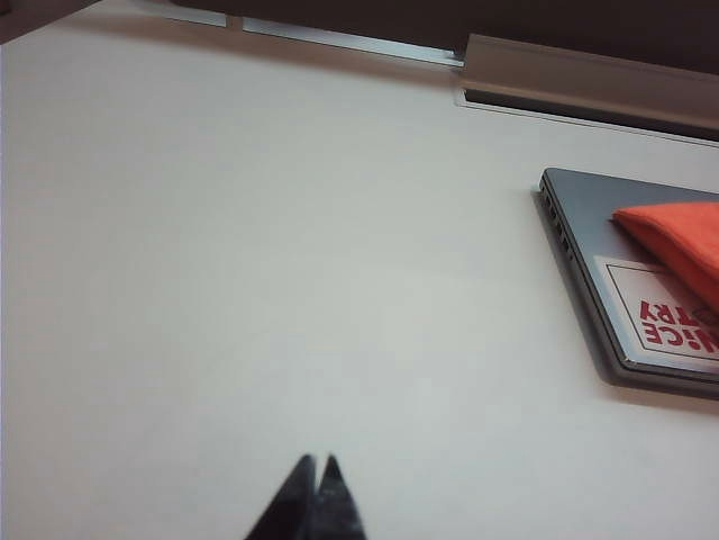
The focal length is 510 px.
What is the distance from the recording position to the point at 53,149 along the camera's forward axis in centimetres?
40.9

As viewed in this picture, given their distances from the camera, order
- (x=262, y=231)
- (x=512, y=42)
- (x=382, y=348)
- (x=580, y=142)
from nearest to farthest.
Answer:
(x=382, y=348) < (x=262, y=231) < (x=580, y=142) < (x=512, y=42)

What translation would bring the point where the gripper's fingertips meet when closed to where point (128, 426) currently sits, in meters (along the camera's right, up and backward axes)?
(-0.098, -0.031, -0.134)

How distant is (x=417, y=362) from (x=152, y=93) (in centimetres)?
41.6

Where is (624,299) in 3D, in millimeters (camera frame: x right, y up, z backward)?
(158, -18, -319)

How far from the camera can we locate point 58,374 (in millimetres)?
245

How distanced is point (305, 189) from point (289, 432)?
0.23m

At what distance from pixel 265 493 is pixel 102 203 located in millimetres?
249

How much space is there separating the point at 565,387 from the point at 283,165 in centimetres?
28.7

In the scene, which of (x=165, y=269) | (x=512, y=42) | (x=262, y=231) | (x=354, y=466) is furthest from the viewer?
(x=512, y=42)

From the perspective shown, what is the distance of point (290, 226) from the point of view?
370 millimetres

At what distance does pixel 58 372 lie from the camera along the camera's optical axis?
24.6 cm

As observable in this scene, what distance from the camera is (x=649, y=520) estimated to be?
0.23m

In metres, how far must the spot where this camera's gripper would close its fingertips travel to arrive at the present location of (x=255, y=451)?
0.14

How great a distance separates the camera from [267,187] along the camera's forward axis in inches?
16.13

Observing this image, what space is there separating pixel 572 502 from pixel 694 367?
0.374ft

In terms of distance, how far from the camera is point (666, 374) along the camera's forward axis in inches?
11.03

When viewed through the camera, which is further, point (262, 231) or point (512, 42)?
point (512, 42)

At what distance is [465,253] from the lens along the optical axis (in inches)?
14.66

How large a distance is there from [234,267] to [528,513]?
0.707 ft

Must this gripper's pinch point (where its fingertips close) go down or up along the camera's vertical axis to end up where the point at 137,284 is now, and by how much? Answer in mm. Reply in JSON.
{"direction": "up", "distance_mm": 30}

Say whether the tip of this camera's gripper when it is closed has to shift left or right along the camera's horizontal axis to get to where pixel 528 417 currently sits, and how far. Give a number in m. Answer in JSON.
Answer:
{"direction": "right", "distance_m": 0.091}

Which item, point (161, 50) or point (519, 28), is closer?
point (161, 50)

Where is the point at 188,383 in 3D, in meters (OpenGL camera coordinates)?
(-0.089, -0.055, -0.251)

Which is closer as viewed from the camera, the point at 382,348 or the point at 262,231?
the point at 382,348

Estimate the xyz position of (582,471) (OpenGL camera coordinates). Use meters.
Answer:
(0.101, -0.095, -0.242)

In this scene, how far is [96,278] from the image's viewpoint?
0.30 meters
